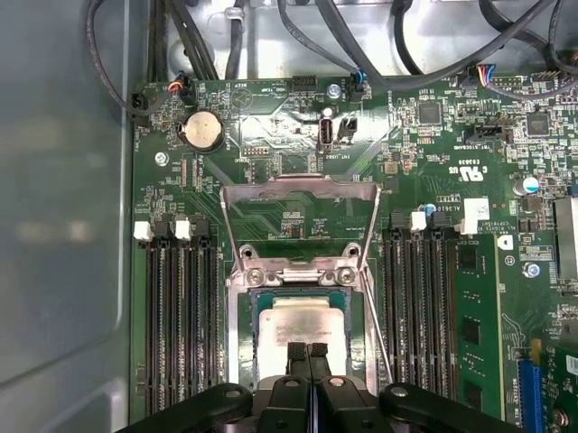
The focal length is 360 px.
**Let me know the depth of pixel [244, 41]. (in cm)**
Maybe 21.5 cm.

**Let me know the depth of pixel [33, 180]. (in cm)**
Maybe 12.4 cm.

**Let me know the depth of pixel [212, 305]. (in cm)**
Maybe 18.6 cm.

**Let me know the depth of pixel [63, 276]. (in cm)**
Maybe 14.0 cm.

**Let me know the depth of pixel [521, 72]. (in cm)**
Maybe 19.5 cm.

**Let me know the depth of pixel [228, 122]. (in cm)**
Maybe 19.6 cm.

